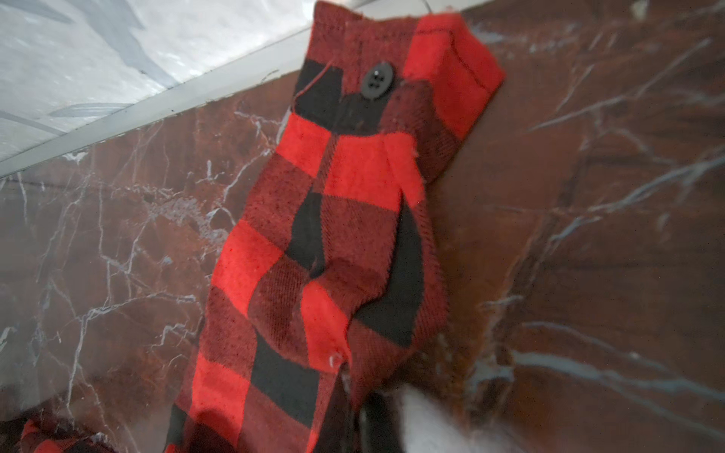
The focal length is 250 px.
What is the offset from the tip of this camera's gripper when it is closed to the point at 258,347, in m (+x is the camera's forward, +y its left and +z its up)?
(0.025, 0.043, -0.002)

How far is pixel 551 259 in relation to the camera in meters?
0.080

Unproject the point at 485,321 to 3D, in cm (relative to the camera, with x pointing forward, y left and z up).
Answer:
(8.7, -4.5, -3.0)

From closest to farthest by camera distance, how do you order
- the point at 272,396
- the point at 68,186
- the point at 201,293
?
1. the point at 272,396
2. the point at 201,293
3. the point at 68,186

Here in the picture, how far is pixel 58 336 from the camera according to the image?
23.6 cm

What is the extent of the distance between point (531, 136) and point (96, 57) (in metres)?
0.258

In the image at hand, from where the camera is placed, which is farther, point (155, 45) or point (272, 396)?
point (155, 45)

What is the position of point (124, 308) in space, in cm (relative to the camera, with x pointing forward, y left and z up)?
(18.8, 16.9, -5.5)

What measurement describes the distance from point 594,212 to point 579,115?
0.028 m

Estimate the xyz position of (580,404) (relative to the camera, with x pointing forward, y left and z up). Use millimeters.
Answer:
(76, -68, -49)

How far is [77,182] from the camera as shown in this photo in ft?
0.734

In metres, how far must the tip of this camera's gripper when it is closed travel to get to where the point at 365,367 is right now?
0.022

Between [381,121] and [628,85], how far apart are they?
70 millimetres

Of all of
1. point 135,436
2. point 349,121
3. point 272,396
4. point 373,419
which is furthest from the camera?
point 135,436

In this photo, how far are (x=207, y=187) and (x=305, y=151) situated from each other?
7.8 centimetres

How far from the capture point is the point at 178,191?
0.530ft

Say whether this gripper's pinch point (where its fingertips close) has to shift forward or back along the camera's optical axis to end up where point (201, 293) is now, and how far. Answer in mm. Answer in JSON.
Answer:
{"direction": "forward", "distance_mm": 56}

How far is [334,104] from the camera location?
10.1cm

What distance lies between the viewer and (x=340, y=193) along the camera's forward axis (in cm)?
9.0

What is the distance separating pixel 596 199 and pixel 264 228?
0.389 ft

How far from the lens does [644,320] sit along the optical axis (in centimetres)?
7.1

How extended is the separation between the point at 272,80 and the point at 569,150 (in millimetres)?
129

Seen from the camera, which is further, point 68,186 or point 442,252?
point 68,186

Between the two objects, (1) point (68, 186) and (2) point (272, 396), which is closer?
(2) point (272, 396)

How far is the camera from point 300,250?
106 mm

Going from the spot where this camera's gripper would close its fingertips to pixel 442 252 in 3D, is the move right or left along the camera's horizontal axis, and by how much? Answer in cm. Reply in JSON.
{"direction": "right", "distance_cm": 3.4}

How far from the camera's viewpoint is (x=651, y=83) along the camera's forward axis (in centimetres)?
7.1
